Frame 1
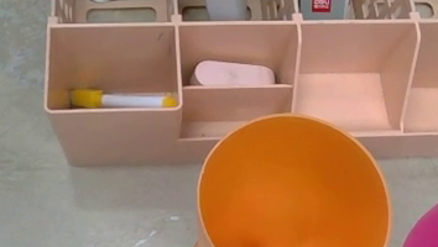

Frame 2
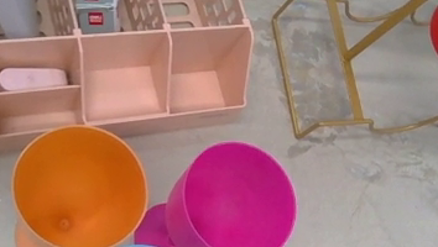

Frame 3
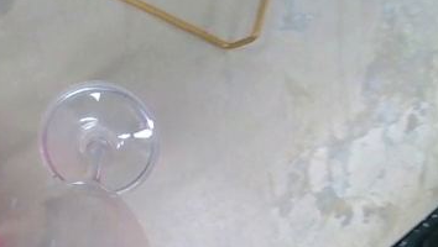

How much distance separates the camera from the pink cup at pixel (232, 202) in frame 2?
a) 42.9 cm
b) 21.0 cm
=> a)
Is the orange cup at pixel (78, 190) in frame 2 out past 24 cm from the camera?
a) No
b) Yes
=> b)
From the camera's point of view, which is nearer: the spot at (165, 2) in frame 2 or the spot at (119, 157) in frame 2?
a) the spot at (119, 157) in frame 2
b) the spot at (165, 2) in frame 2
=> a)
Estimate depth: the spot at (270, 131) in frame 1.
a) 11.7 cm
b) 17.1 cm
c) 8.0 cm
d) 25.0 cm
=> d)
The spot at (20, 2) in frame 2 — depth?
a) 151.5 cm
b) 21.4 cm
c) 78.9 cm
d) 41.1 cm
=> d)
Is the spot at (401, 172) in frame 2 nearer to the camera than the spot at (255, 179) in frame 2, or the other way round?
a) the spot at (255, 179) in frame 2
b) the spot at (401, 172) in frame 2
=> a)
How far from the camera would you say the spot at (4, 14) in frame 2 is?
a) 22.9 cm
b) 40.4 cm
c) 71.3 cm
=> b)
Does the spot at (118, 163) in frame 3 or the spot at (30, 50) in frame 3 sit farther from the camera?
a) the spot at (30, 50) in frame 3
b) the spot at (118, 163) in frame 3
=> a)
